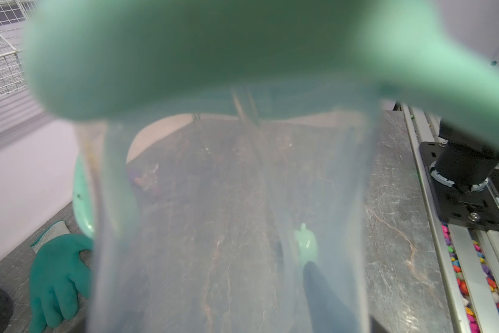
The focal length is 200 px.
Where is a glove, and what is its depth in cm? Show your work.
Pixel: (59, 273)
Edge pixels: (57, 325), (62, 235)
Apparent span = √((62 − 57)² + (325 − 235)²) = 90 px
Physical span ≈ 14.7 cm
Distance from the camera = focal length × physical span / apparent span = 200 × 14.7 / 90 = 32.7 cm
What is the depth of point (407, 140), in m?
0.463
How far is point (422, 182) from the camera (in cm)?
37.3
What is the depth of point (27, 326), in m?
0.308
